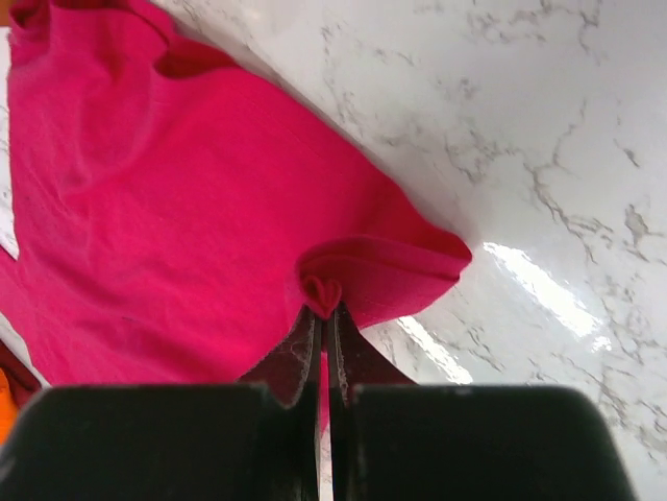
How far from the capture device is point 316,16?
0.155 m

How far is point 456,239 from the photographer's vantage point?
0.530 ft

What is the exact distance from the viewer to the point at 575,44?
117 millimetres

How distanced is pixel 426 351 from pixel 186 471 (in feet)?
0.589

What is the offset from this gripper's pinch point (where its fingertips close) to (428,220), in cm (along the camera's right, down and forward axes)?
(4.2, -3.3, 1.8)

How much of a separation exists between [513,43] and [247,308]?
201mm

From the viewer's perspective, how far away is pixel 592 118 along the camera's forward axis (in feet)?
0.402

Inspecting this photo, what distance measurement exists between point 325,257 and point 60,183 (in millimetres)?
252

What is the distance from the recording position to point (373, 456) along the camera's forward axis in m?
0.030

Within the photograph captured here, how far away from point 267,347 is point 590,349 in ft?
0.598

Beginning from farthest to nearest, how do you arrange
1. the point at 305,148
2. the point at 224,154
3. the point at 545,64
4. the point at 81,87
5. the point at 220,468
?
the point at 81,87, the point at 224,154, the point at 305,148, the point at 545,64, the point at 220,468

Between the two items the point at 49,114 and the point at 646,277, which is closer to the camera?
the point at 646,277

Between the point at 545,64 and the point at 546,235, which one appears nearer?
the point at 545,64

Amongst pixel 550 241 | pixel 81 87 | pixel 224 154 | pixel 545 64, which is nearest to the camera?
pixel 545 64

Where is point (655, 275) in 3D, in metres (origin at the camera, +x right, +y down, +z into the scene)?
(0.105, 0.008, 0.131)

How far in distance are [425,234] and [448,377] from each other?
0.076 metres

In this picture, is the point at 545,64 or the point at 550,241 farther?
the point at 550,241

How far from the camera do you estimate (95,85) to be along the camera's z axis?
0.754 ft

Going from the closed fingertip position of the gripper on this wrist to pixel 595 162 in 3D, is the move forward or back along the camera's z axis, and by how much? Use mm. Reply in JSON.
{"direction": "back", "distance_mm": 22}

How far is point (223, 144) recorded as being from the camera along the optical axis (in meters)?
0.206

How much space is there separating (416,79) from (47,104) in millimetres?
251

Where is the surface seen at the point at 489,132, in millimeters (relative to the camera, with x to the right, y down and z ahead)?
(54, -41, 140)

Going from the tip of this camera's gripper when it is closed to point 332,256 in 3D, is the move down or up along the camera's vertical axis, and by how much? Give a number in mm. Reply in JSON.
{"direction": "up", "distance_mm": 19}

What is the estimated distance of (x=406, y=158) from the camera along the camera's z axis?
0.525ft

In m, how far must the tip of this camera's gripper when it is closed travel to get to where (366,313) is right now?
0.031

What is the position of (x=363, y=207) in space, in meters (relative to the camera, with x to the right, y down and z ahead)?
(0.014, -0.019, 0.179)

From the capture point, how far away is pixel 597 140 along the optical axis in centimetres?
12.4
